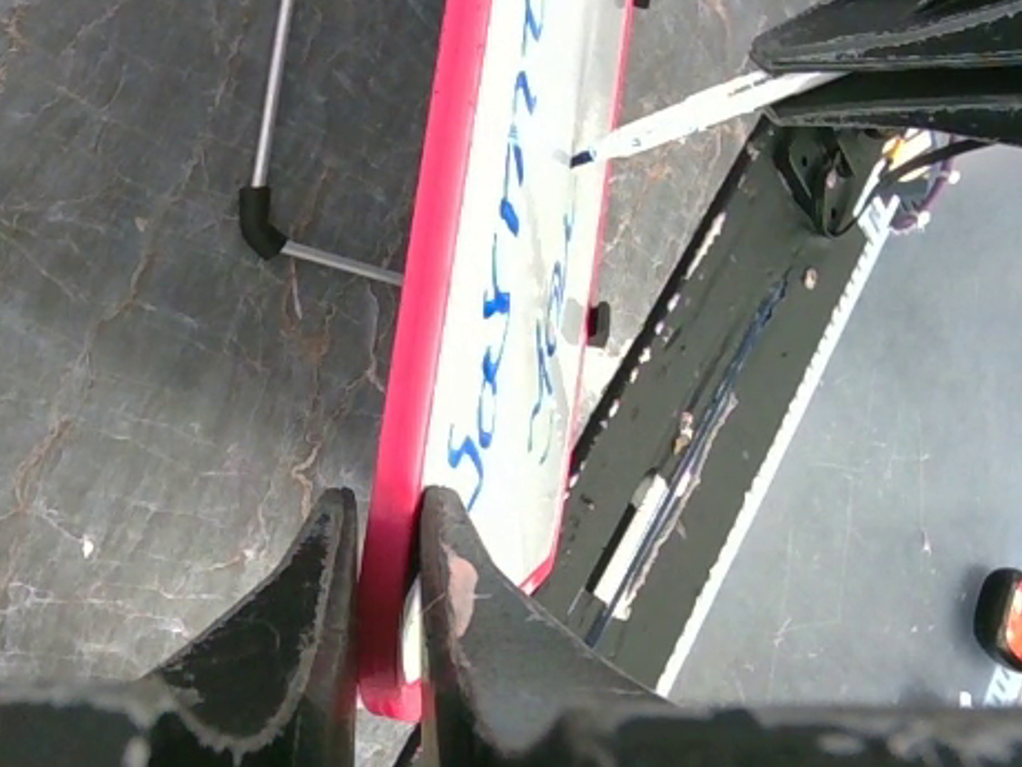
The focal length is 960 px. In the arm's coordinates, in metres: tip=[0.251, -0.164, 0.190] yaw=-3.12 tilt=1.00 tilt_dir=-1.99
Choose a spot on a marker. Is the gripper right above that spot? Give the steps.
Marker: pixel (748, 94)
Going straight down, the gripper lands at: (68, 440)
Offset right in the picture ≈ 0.137 m
Offset up in the picture ≈ 0.094 m
Picture right, in the arm's axes = (cos(yaw), sin(yaw)) = (cos(-3.12), sin(-3.12)) = (-1.000, -0.022)
Picture up, in the arm's axes = (-sin(yaw), cos(yaw)) = (0.022, -1.000)
Move = offset right × picture right + offset up × picture up = 0.137 × (-1.000, -0.022) + 0.094 × (0.022, -1.000) = (-0.135, -0.097) m
New position = tip + move = (0.251, -0.164) + (-0.135, -0.097) = (0.116, -0.261) m
Distance to move = √((-0.135)² + (-0.097)²) = 0.166 m
Lined up (within 0.02 m)? 0.166 ≥ 0.02, so no
